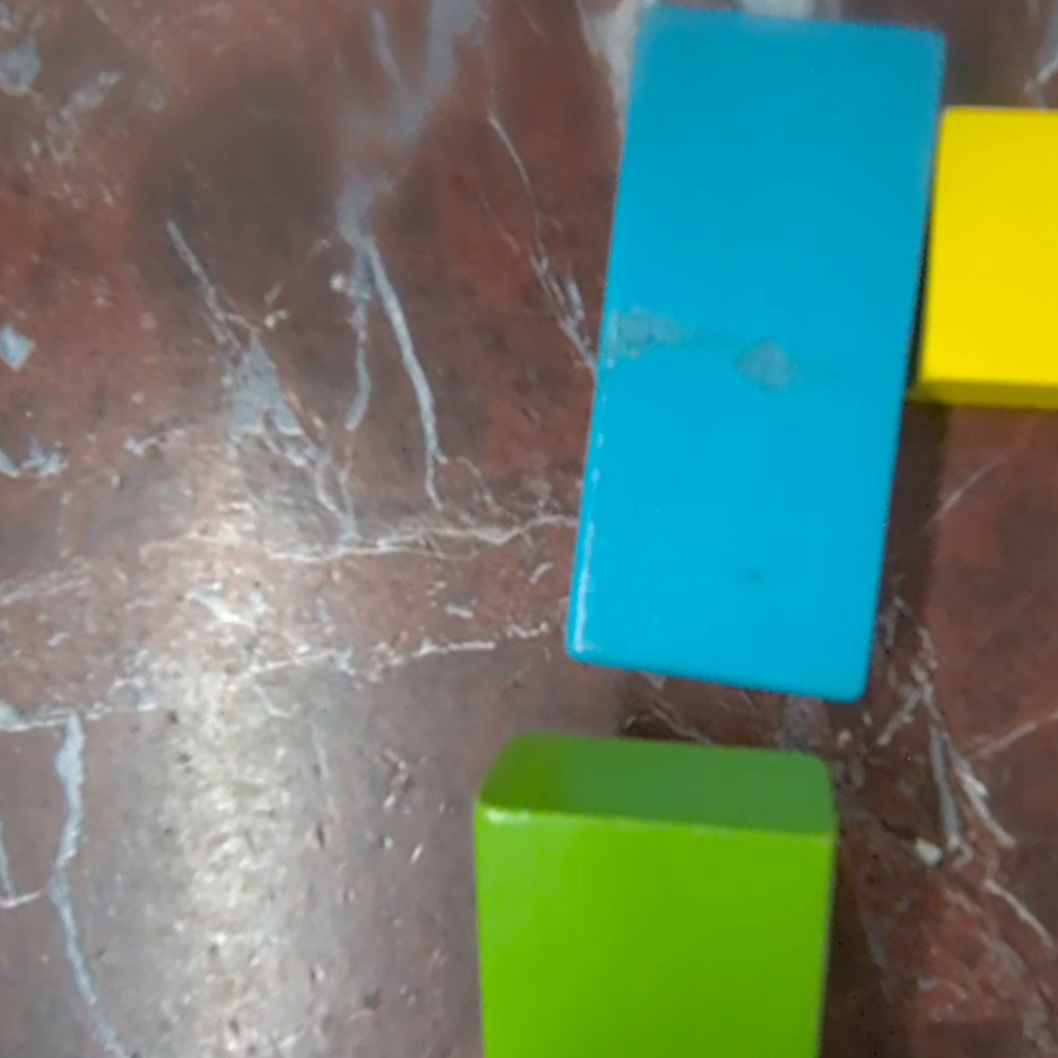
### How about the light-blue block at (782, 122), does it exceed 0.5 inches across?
Yes.

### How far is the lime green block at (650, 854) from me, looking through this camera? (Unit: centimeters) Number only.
7.6

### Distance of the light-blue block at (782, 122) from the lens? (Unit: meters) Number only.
0.091

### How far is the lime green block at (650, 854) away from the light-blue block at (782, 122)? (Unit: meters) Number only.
0.064

